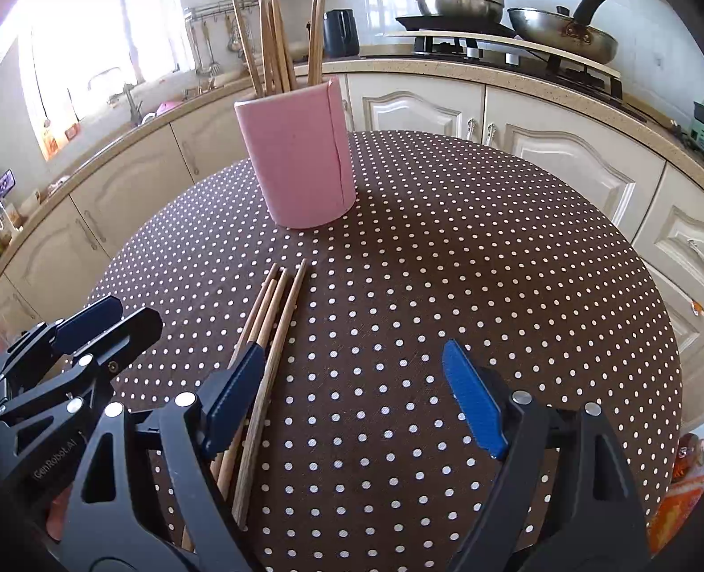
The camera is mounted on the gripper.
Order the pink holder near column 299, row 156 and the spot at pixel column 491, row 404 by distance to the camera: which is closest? The spot at pixel column 491, row 404.
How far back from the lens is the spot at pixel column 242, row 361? 9.3 centimetres.
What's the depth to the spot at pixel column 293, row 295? 17.3 centimetres.
